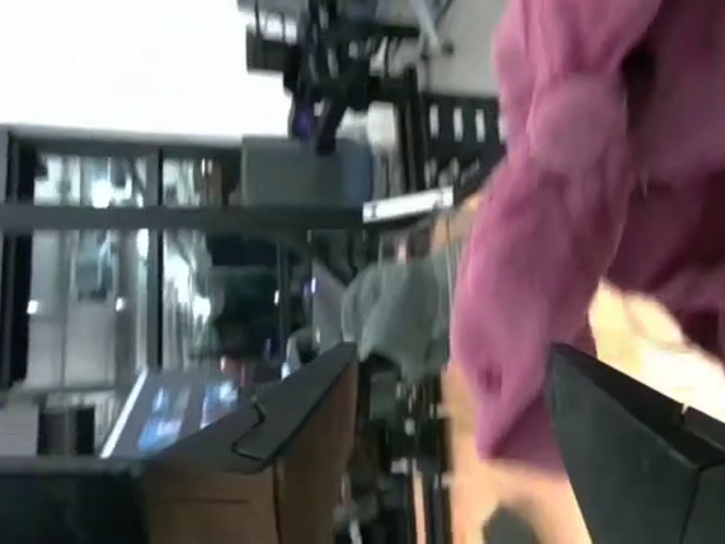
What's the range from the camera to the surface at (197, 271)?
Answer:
Its depth is about 379 centimetres.
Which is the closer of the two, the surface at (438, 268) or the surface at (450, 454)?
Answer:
The surface at (438, 268) is nearer.
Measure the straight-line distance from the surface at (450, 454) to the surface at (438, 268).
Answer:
approx 36 centimetres
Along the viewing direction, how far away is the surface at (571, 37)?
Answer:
Its depth is about 11 centimetres.
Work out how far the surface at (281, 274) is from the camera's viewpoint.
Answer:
Roughly 391 centimetres.
